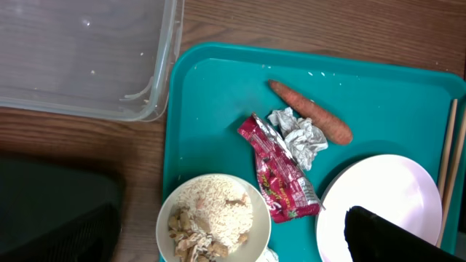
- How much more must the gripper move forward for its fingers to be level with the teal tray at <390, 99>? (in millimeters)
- About 242 millimeters.
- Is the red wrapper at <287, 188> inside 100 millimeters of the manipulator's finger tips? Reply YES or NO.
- NO.
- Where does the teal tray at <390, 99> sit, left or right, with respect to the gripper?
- Right.
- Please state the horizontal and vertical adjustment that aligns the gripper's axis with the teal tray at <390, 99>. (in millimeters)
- Right: 217 millimeters / down: 30 millimeters.
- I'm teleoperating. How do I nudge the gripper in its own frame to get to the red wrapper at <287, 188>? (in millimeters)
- Right: 62 millimeters / down: 107 millimeters / forward: 147 millimeters.
